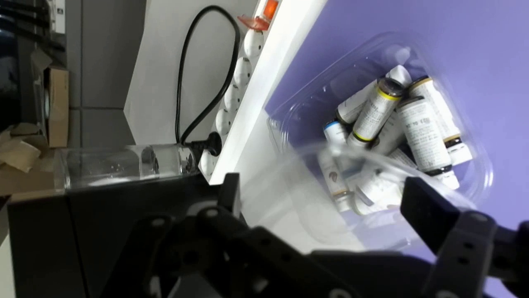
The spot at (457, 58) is 0 mm above the work surface.
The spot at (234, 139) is 17 mm above the work surface.
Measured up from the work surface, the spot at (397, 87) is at 37 mm.
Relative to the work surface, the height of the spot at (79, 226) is 225 mm.
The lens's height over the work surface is 302 mm.
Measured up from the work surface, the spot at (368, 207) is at 24 mm.
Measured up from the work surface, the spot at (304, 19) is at 0 mm.
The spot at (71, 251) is 241 mm above the work surface.
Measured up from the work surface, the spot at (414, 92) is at 36 mm.
